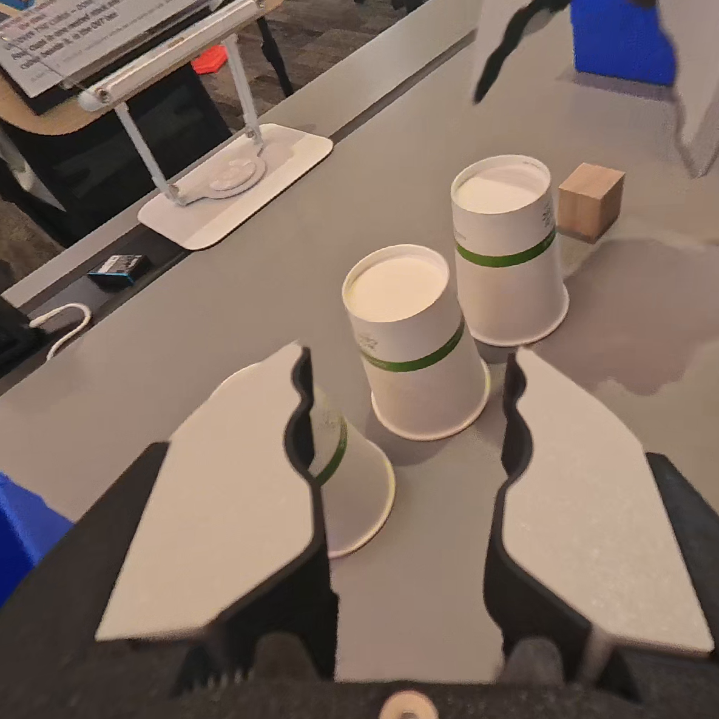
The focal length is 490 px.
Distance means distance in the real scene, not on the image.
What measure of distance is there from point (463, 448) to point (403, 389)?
64 millimetres

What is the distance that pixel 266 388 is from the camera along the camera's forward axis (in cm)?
10.8

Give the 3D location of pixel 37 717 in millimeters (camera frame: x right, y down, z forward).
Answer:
(-34, 39, 54)

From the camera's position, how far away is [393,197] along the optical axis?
530 mm

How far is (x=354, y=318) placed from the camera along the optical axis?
0.917 ft

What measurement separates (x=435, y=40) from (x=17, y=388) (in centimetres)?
71.0

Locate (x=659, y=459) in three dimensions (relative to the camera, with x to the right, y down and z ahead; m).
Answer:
(0.055, 0.018, 0.082)

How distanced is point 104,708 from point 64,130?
0.539 meters

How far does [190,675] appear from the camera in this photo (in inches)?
2.30

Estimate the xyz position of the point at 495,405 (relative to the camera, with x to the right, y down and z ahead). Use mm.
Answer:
(99, 34, 337)

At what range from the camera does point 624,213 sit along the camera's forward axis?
1.353ft

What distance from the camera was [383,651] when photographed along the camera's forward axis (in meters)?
0.263

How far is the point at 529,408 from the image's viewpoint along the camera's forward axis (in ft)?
0.320

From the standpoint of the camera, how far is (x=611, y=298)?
0.362 metres

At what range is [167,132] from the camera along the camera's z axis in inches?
54.65
